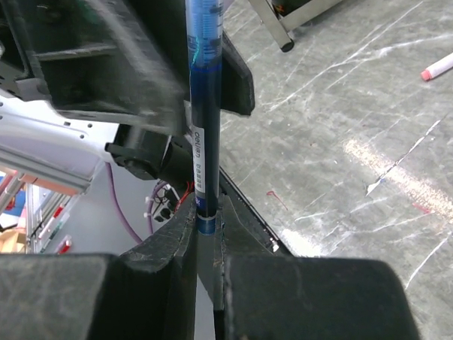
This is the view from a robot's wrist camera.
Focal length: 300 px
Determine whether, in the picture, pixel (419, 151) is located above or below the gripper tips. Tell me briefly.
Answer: In the picture, pixel (419, 151) is above the gripper tips.
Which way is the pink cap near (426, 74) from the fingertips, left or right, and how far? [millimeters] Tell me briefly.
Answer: Estimate: 232mm to the right.
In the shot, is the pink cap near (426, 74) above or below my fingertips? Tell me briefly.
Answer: The pink cap near (426, 74) appears above the fingertips in the shot.
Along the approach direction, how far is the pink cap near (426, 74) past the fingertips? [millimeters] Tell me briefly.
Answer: About 203mm.
